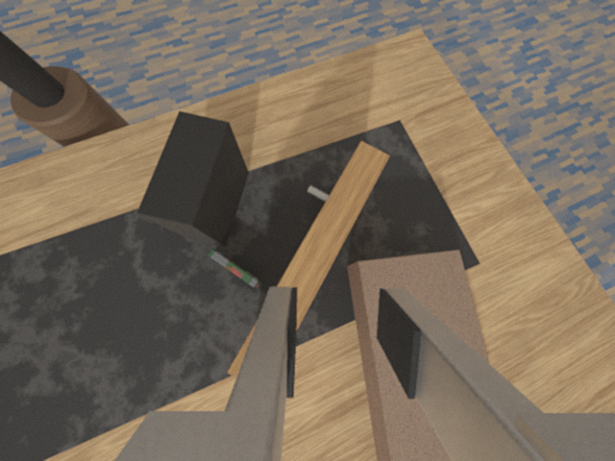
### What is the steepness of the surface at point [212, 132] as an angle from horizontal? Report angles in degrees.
0 degrees

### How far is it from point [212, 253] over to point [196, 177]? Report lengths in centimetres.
9.0 centimetres

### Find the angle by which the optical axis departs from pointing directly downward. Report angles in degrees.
14 degrees

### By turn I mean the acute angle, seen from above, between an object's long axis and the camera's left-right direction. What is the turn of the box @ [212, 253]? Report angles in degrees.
34 degrees

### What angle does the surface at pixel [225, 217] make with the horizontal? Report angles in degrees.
90 degrees

